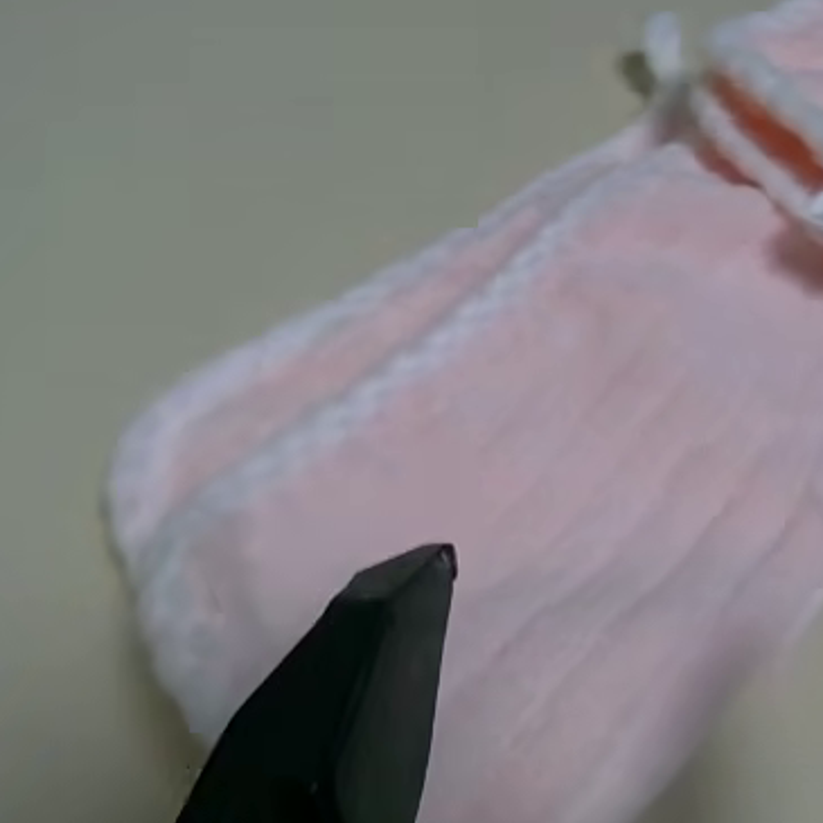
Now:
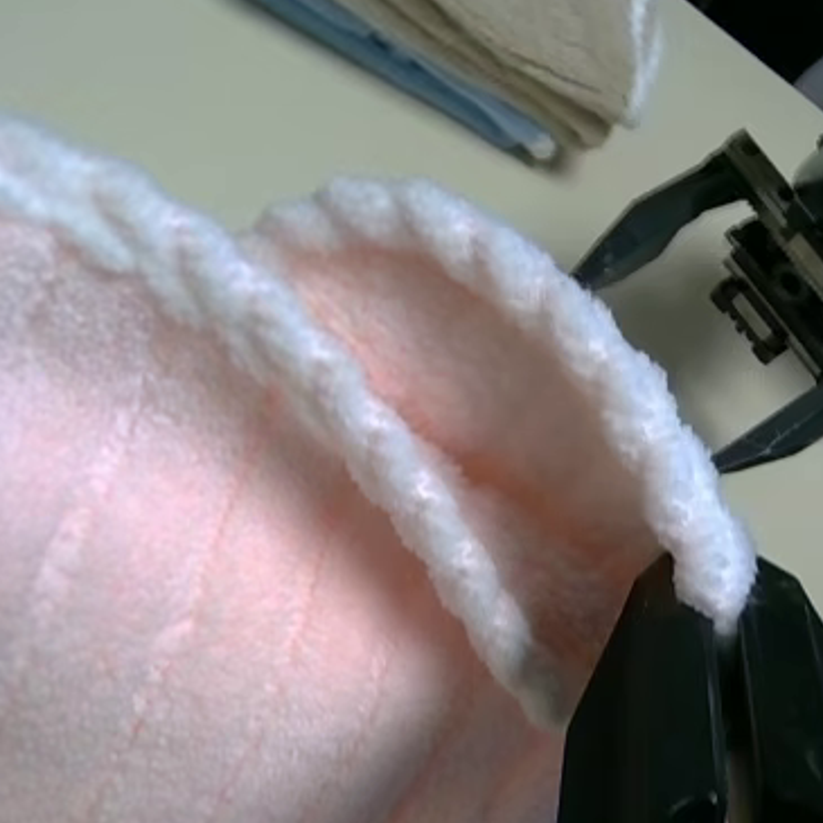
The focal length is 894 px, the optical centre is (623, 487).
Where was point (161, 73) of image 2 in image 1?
out of view
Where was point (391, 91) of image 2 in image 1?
out of view
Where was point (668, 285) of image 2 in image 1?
out of view
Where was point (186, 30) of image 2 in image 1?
out of view
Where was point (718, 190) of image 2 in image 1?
out of view
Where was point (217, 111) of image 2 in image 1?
out of view
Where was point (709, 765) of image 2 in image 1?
on the gripper
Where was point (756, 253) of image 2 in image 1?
out of view
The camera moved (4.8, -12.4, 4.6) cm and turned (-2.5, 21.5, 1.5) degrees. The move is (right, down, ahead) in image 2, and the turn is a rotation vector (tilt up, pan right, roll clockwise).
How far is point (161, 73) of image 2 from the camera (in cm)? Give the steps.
In image 1: out of view, so can't triangulate
Estimated depth ≈ 32.1 cm
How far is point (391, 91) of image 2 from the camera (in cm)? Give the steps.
In image 1: out of view, so can't triangulate
Estimated depth ≈ 39.7 cm
